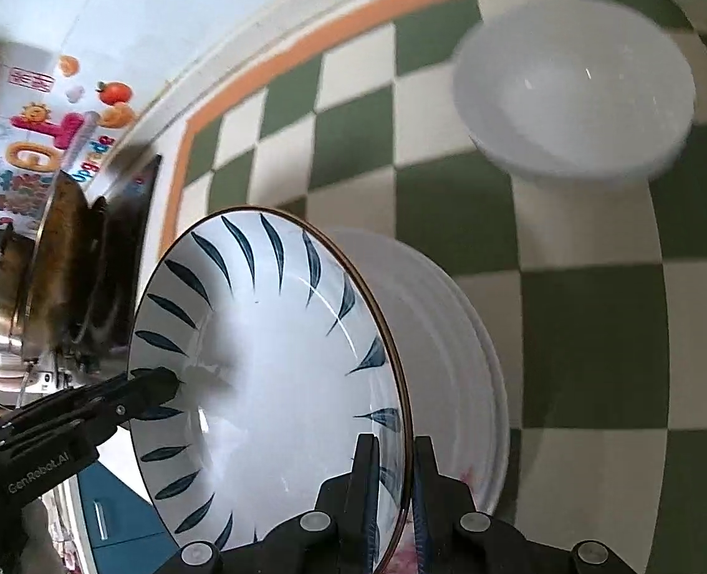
**Question:** Need to know the nearer one: the surface at <194, 354> or the surface at <328, 133>.
**Answer:** surface at <194, 354>

**Question:** Is the camera closer to the surface at <641, 422> than to the surface at <533, 512>? Write 1 for yes and 0 for no.
**Answer:** 1

**Question:** Which is closer to where the photo was taken from, the surface at <355, 376> or the surface at <222, 320>?
**Answer:** surface at <355, 376>

**Question:** How far apart are the surface at <222, 320> and the surface at <533, 512> in real space, point to point? Report lengths in centimetres. Roughly is fine. Number only.
**Answer:** 18

**Question:** For this image, determine the depth of the surface at <550, 243>. Report lengths in centimetres. Roughly is fine. Number only.
**Answer:** 17

**Question:** How much is the distance from the surface at <328, 133> to the surface at <194, 354>? Report lengths in centimetres. Roughly is fine. Number only.
**Answer:** 19

**Question:** Compute the norm of the vector from the surface at <550, 243> to the surface at <355, 376>. Report lengths in centimetres. Roughly is fine. Number only.
**Answer:** 12

